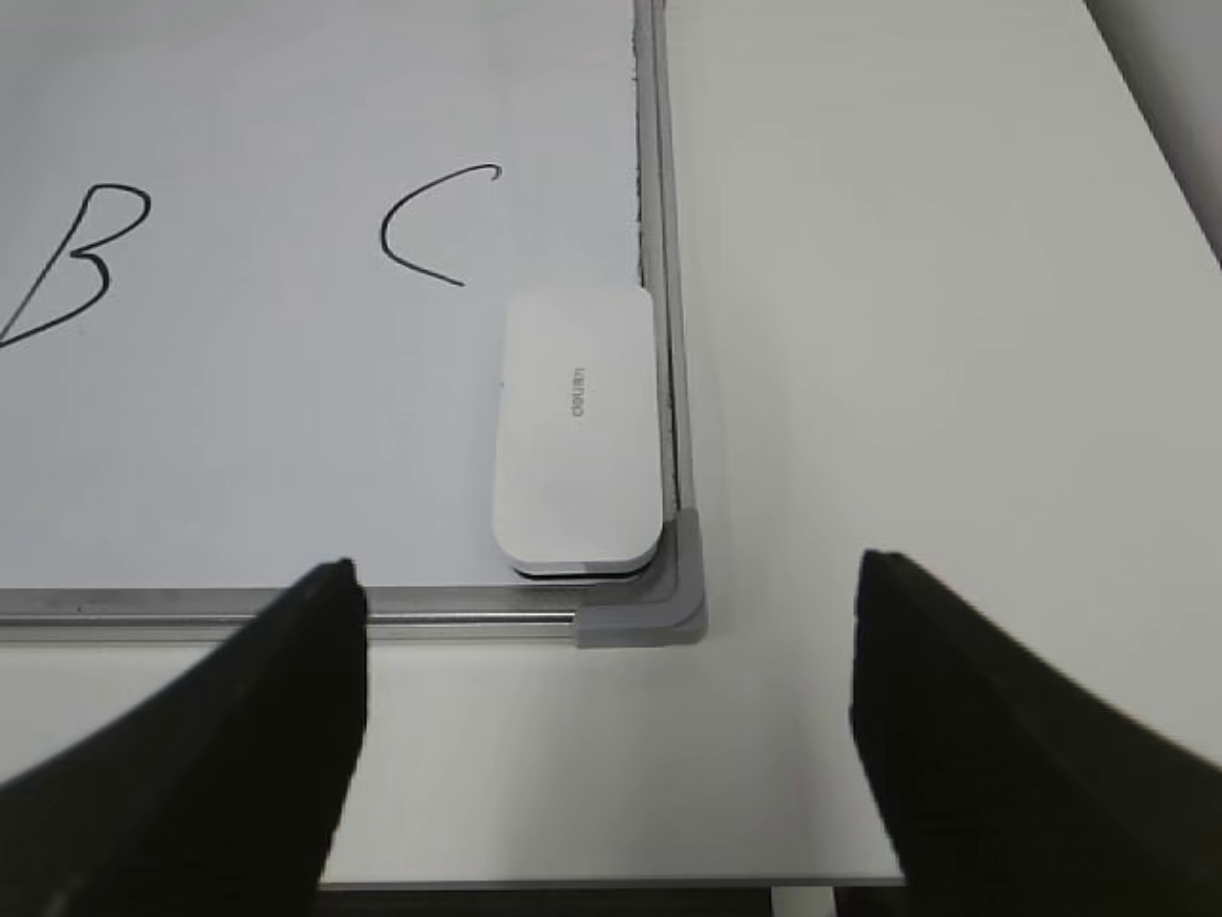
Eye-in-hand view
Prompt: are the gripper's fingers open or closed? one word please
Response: open

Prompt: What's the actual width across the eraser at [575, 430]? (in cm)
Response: 6.0

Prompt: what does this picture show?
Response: a whiteboard with handwritten letters and a white eraser on it, lying on a white table between two dark gripper fingers.

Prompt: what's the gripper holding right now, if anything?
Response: it isn't holding anything.

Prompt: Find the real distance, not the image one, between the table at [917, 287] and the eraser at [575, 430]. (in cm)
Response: 18.5

